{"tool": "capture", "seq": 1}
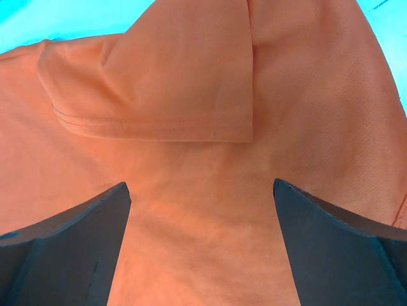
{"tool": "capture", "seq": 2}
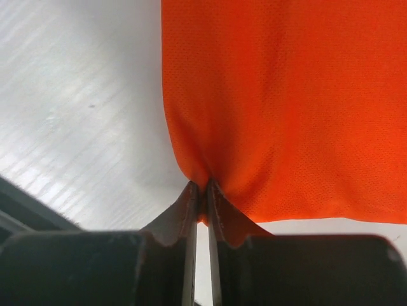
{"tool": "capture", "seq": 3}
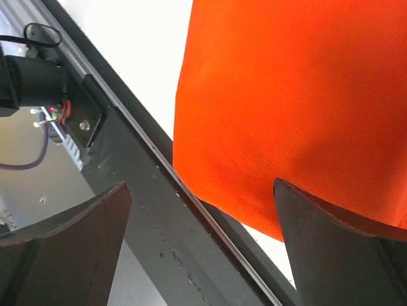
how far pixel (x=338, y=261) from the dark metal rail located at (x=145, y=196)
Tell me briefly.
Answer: Approximately 0.251 m.
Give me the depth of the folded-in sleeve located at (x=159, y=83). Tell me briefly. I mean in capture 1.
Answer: Maybe 0.174 m.
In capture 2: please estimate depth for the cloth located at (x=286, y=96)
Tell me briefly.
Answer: Looks like 0.132 m.
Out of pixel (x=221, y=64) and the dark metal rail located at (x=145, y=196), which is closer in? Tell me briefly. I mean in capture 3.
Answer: pixel (x=221, y=64)
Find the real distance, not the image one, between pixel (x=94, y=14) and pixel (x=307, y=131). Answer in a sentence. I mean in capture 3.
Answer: I'd say 0.290 m.
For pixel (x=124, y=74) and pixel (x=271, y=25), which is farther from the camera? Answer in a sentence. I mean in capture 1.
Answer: Pixel (x=124, y=74) sits farther back.
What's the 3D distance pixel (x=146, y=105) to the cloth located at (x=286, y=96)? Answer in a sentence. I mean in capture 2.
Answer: They're about 0.074 m apart.
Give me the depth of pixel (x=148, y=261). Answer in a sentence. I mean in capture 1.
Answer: Its depth is about 0.239 m.
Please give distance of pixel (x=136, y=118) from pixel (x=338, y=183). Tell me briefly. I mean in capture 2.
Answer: approx 0.131 m
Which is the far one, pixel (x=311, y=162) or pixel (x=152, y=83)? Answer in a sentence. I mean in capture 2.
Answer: Pixel (x=311, y=162) lies farther out.
